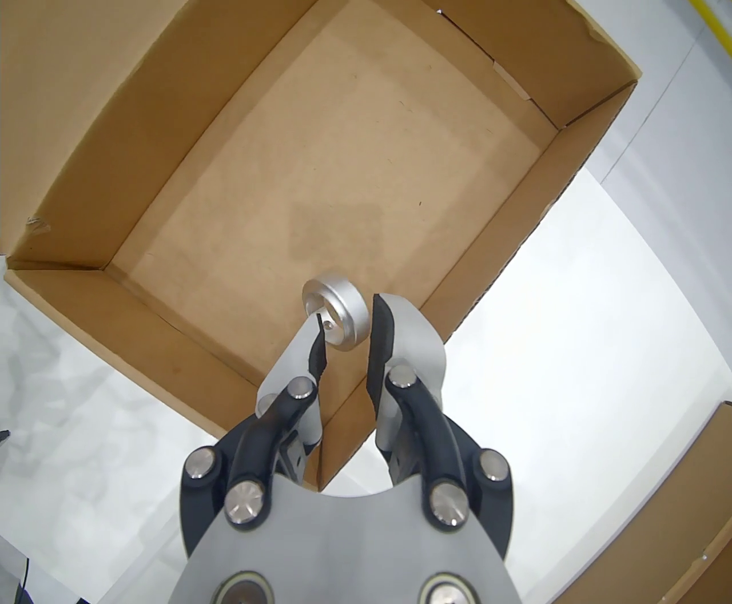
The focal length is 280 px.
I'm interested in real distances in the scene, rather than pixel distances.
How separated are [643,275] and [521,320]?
131mm

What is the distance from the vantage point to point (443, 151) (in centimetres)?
21.2

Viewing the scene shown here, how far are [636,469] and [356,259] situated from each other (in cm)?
33.4

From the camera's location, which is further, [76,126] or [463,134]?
[463,134]

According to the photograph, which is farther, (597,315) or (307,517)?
(597,315)

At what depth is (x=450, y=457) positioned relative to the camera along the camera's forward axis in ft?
0.21

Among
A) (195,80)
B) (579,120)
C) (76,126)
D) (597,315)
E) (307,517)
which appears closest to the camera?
(307,517)

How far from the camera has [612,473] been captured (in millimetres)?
242

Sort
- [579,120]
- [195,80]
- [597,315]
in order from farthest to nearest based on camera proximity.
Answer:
[597,315], [579,120], [195,80]

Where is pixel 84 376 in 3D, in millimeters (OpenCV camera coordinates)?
(-220, 64, 213)

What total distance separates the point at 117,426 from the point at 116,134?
216 millimetres

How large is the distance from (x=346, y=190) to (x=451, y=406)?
0.637 feet

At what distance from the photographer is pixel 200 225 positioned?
20.9 centimetres

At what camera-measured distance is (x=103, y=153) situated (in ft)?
0.46

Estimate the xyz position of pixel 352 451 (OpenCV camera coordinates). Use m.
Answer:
(-0.003, 0.088, 0.157)

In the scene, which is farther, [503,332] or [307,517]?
[503,332]

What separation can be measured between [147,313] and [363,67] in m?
0.25

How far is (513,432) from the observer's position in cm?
23.4

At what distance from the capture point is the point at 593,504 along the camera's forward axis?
0.798 feet

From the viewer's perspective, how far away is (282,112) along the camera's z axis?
0.21 metres

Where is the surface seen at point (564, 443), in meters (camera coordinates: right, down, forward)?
(0.184, 0.131, 0.237)

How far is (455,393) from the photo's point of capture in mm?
228

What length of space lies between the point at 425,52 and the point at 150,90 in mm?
193
